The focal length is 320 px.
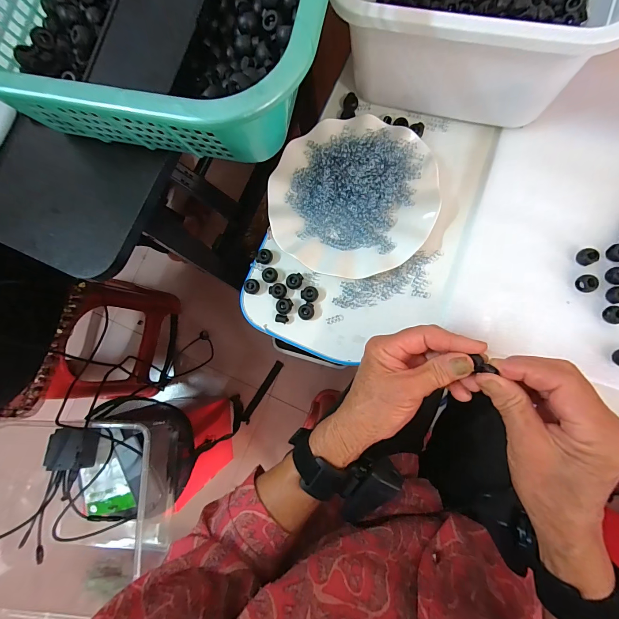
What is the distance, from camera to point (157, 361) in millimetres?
994

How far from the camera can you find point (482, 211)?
1.143ft

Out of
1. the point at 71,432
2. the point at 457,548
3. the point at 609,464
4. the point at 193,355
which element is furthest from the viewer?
the point at 193,355

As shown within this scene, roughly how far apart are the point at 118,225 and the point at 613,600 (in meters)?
0.473

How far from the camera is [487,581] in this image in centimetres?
31.3

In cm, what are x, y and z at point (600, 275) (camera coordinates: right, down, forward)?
(29.2, -3.4, 31.7)

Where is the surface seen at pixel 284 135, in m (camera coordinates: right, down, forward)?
(-0.021, -0.146, 0.264)

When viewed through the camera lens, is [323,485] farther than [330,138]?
No

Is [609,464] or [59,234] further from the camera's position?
[59,234]

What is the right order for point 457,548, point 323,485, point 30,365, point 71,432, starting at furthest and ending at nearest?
point 71,432
point 30,365
point 457,548
point 323,485

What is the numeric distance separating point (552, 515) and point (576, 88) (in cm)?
42.0

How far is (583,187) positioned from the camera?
0.337 m

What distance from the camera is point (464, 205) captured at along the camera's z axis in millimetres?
356

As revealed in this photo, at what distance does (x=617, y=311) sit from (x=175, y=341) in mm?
1074

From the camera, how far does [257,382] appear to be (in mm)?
1003

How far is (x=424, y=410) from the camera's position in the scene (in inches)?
19.17

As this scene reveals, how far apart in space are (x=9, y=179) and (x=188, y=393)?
842mm

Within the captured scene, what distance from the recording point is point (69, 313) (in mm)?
647

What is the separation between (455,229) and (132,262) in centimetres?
105.7

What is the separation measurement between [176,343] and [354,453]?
91.9 cm

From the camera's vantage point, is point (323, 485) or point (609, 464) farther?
point (323, 485)

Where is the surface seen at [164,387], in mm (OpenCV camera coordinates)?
(-474, 254, 1028)

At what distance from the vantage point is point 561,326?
32.0 cm
